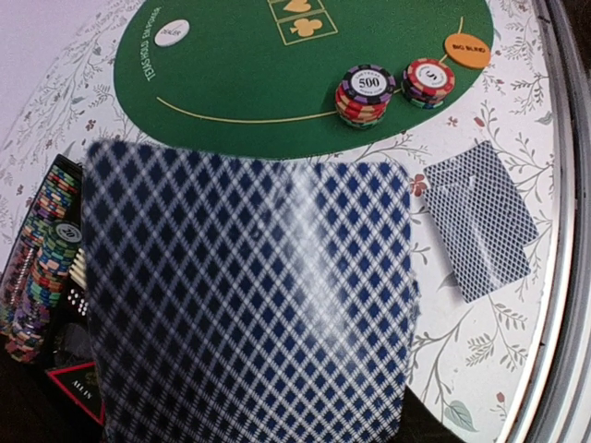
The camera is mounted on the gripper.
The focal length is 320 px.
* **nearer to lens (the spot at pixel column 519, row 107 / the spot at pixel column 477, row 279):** the spot at pixel column 477, row 279
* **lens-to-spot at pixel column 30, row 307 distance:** 20 centimetres
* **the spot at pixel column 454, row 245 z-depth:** 20 centimetres
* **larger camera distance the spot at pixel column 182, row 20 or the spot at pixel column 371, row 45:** the spot at pixel column 182, row 20
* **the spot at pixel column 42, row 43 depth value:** 39 centimetres
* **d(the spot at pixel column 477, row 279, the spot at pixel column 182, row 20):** 42 centimetres
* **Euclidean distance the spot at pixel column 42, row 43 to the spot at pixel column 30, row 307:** 51 centimetres
